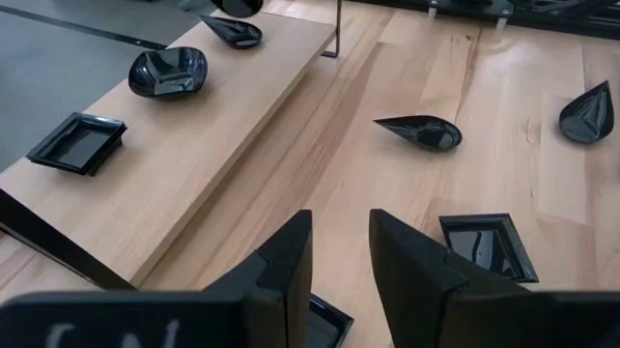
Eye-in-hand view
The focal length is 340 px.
sensor-to-glossy black teardrop plate @ column 587, row 114 distance	370 millimetres
depth of the square plate @ column 76, row 148	314 millimetres
required lateral move for the glossy black teardrop plate @ column 587, row 114	right
